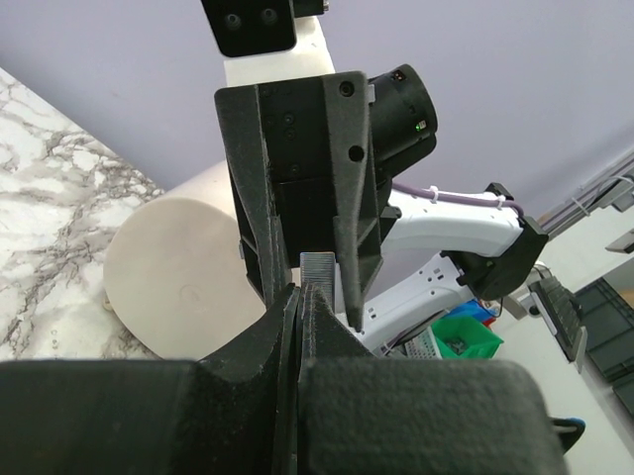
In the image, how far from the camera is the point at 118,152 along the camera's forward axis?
75.8cm

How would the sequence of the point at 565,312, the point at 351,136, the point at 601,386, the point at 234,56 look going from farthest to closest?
the point at 601,386
the point at 565,312
the point at 234,56
the point at 351,136

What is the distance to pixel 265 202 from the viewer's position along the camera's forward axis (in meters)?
0.173

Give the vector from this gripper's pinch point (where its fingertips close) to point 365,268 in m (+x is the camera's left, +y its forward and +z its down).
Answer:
(-0.030, 0.049, -0.005)

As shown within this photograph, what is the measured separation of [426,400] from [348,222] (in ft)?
0.443

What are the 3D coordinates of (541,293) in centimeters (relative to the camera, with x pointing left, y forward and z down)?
(-39.6, 69.2, 9.1)

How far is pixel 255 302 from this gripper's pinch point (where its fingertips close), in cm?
29.4

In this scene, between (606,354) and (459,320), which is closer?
(459,320)

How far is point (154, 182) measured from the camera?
78.4 cm

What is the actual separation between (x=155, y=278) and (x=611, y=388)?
8.286ft

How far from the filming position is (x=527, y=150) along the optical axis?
0.705m

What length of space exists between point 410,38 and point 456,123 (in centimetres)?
16.7

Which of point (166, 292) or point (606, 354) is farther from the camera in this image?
point (606, 354)

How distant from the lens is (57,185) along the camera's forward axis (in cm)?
58.1

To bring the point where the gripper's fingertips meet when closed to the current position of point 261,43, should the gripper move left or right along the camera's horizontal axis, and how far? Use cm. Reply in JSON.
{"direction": "left", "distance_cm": 2.3}

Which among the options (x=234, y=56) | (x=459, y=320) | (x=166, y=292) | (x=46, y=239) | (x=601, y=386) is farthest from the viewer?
(x=601, y=386)

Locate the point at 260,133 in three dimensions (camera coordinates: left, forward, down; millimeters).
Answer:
(29, 184, -52)

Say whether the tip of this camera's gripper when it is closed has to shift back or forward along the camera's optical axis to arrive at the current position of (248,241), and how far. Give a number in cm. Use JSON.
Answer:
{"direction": "forward", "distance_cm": 5.8}

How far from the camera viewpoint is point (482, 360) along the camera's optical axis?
3.4 centimetres

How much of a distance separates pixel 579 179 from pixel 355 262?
29.28 inches

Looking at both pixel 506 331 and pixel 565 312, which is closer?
pixel 565 312

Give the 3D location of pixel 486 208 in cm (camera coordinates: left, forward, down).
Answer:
(-18.1, 42.1, -3.7)

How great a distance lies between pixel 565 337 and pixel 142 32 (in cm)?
89.7

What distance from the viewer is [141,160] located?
763 millimetres

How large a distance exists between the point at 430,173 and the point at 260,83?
0.599 m

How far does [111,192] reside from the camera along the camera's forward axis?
0.649m

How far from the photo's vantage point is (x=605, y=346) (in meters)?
2.225
